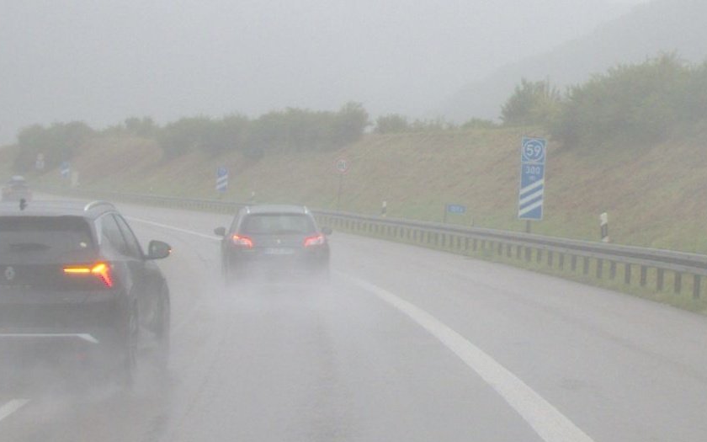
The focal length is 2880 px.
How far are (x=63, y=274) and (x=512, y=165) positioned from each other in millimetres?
55677

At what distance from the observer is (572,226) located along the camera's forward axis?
76919 mm

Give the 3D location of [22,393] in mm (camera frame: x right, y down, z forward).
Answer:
(-2498, 1293, 21847)

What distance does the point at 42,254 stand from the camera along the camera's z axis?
71.6 feet

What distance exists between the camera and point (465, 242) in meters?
77.0

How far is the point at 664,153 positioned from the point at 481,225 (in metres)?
5.24

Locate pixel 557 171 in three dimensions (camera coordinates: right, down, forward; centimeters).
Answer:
(545, -132, 7693)

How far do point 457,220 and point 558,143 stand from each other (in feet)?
11.2

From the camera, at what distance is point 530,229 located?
77.0 metres

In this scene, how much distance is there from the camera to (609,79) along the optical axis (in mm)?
76774

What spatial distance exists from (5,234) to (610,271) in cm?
5579

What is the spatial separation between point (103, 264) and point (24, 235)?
0.63 m

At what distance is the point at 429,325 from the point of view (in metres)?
77.1

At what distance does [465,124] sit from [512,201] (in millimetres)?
2404

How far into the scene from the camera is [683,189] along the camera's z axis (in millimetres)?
76535

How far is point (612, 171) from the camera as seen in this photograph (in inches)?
3023

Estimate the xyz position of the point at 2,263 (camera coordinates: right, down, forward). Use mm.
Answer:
(-2642, 324, 21848)

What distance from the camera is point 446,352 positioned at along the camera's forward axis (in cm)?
7708
